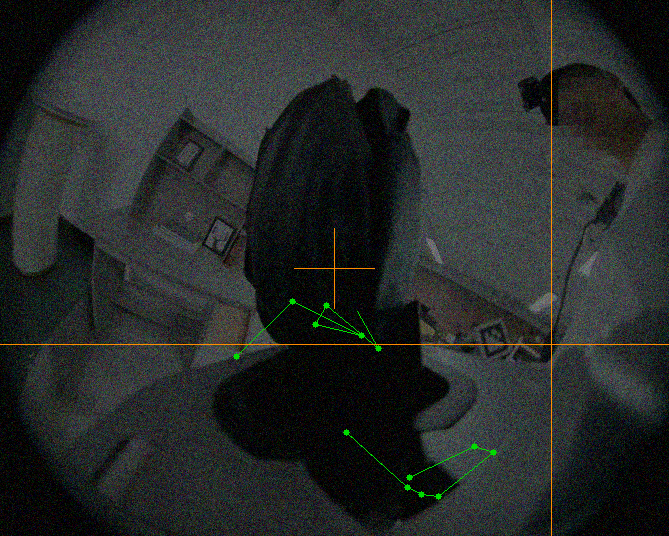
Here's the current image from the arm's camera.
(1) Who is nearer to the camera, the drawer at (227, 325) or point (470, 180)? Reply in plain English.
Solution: The drawer at (227, 325), I think.
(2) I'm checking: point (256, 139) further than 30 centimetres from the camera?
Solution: Yes
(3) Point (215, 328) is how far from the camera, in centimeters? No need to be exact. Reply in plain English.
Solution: 59 centimetres.
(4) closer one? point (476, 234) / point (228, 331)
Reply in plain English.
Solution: Point (228, 331) is nearer the lens.
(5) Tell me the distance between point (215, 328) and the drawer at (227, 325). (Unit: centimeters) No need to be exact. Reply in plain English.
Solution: Around 6 centimetres.
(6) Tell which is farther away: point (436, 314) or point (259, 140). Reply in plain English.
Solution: Point (436, 314) is more distant.
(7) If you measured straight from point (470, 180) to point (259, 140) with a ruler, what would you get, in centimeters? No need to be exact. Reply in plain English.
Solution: Around 230 centimetres.
